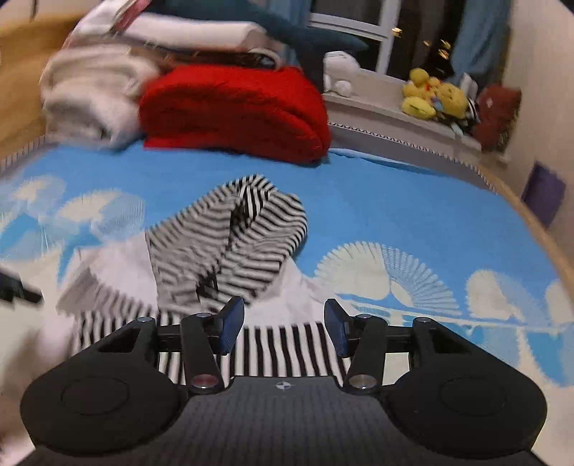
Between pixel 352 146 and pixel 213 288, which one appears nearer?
pixel 213 288

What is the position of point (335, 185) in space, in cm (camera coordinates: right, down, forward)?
(12.7, -14.0, 65.9)

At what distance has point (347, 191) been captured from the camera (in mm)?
644

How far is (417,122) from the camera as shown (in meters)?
0.998

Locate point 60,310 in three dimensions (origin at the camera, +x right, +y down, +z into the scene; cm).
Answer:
(-32.3, 9.9, 27.8)

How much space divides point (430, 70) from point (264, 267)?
1942mm

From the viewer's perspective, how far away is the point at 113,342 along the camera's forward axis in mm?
71

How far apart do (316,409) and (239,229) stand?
1.341 ft

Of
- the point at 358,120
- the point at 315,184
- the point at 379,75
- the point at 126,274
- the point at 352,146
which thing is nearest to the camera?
the point at 126,274

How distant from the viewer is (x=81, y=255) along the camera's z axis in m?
0.342

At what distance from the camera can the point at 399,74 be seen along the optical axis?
1.531 m

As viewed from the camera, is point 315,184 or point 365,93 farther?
point 365,93

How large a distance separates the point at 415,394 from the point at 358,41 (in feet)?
2.649

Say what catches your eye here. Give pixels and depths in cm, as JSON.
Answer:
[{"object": "hoodie", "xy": [230, 243], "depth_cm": 42.8}]

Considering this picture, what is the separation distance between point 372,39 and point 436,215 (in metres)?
1.564

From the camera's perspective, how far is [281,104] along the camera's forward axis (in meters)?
0.605

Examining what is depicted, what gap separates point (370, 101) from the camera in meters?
1.063

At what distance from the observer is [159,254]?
0.384 metres
